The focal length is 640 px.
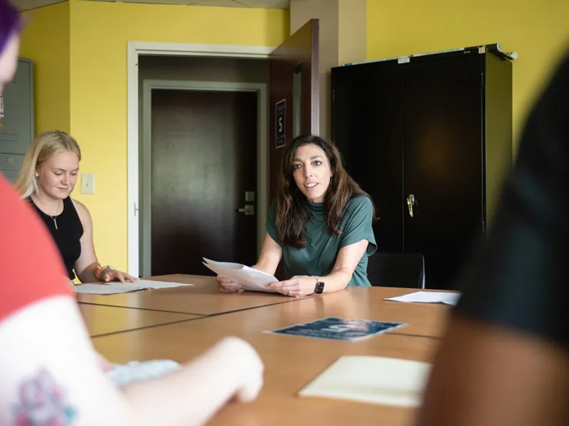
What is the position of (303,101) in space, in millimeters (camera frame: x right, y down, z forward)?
(122, -724, 4139)

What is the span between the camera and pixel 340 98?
427cm

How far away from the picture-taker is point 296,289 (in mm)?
2014

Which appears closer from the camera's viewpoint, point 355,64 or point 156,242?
point 355,64

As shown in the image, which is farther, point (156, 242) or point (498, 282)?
point (156, 242)

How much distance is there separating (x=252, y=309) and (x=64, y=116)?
345 cm

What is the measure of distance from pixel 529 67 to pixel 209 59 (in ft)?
9.64

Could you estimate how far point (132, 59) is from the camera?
4746mm

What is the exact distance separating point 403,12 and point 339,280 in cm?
275

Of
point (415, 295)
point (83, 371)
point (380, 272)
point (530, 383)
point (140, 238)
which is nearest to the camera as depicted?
point (530, 383)

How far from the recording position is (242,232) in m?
6.20

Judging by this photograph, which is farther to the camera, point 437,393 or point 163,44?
point 163,44

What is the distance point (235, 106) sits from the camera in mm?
6138

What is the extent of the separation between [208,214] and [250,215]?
400 millimetres

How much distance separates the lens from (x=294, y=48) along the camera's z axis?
168 inches

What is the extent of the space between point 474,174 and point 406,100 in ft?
2.08

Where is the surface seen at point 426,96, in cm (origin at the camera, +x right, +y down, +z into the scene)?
(86, -71, 389)

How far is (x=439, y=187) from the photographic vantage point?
3.83m

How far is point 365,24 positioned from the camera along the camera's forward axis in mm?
4423

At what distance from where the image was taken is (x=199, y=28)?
4808 mm

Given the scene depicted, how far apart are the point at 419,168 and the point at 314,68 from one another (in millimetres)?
891

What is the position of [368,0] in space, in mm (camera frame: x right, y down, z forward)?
(576, -1469, 4423)

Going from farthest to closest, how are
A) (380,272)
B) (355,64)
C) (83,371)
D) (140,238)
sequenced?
(140,238), (355,64), (380,272), (83,371)
